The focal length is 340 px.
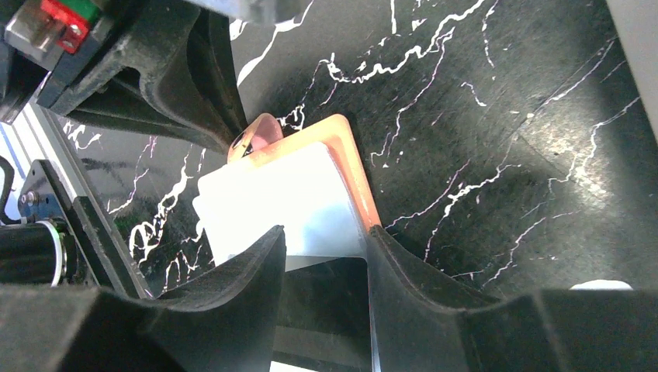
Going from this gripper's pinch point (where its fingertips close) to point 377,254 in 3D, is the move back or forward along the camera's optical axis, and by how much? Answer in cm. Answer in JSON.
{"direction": "back", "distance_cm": 2.3}

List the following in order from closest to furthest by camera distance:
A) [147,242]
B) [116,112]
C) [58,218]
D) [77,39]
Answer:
[77,39] → [116,112] → [147,242] → [58,218]

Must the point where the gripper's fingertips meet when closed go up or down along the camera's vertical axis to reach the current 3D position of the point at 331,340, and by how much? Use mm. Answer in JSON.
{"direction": "down", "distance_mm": 54}

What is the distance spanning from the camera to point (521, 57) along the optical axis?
12.5 centimetres

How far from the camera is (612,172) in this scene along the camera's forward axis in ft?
0.368

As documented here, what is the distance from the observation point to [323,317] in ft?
0.538

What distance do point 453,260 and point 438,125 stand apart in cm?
5.6

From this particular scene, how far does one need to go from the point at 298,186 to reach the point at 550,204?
4.11 inches

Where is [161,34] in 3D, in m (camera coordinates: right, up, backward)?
(-0.038, 0.035, -0.075)

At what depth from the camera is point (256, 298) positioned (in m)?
0.098

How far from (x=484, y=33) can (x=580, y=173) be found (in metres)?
0.064

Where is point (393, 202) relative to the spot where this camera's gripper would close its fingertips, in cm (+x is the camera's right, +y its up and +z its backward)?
(3.1, 1.3, -0.2)

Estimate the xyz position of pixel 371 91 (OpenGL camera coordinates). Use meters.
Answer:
(0.019, 0.045, -0.156)

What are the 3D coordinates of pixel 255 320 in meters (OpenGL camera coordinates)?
(-0.021, -0.038, -0.097)

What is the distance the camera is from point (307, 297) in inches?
6.63

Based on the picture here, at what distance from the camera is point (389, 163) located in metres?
0.152

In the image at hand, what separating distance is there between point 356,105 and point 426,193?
2.09 inches

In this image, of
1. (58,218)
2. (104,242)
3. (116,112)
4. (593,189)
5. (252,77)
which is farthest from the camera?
(58,218)

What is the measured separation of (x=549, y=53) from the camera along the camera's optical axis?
121mm

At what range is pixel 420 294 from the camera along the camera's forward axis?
0.074 meters

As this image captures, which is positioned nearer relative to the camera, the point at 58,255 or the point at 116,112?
the point at 116,112

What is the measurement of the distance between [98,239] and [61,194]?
0.073 meters

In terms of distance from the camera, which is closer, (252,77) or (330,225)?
(330,225)

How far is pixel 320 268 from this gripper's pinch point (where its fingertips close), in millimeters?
25

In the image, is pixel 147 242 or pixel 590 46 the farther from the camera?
pixel 147 242

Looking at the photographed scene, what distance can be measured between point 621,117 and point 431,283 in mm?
91

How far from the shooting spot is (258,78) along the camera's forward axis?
0.625 feet
